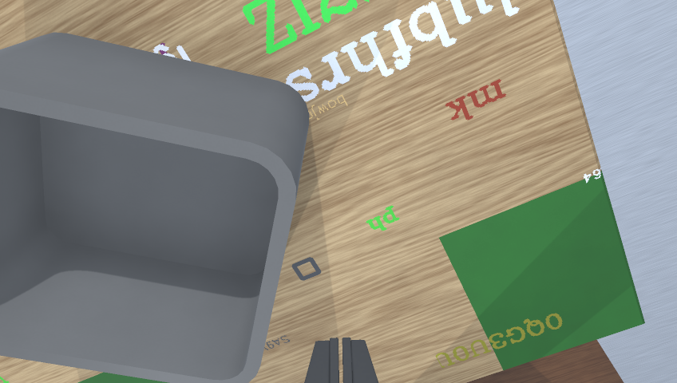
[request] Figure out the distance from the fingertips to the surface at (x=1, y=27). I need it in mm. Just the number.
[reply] 241
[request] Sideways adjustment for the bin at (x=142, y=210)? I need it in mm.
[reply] 112 left
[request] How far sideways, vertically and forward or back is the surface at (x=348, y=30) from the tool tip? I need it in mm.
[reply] 7 right; 39 up; 169 forward
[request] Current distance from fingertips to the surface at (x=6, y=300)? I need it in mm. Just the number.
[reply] 214
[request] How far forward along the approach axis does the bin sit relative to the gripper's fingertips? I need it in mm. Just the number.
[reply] 166
